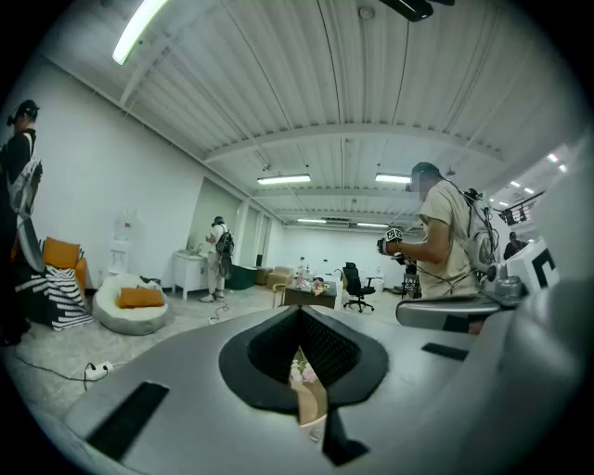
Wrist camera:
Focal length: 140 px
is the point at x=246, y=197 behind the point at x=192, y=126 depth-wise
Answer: yes
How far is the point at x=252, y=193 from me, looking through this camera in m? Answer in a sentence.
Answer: The camera is separated from the point at x=252, y=193 by 4.08 m.
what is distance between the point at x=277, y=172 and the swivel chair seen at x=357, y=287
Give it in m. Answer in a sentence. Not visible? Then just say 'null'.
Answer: The point at x=277, y=172 and the swivel chair seen at x=357, y=287 sit about 3.17 m from each other.
